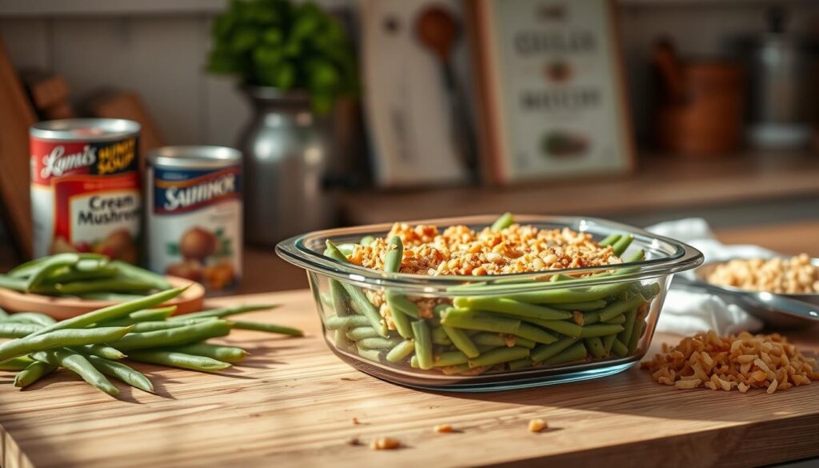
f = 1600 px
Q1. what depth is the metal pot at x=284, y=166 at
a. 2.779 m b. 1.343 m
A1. b. 1.343 m

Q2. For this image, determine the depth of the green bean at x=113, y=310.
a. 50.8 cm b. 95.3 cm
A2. b. 95.3 cm

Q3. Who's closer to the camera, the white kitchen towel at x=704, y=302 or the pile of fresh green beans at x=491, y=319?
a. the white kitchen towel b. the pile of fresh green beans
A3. b. the pile of fresh green beans

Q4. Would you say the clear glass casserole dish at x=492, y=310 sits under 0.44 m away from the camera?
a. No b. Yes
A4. a. No

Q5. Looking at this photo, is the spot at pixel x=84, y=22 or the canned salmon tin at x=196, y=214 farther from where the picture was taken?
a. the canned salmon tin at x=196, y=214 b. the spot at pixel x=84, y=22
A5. b. the spot at pixel x=84, y=22

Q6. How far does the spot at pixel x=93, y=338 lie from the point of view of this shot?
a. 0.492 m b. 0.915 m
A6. b. 0.915 m

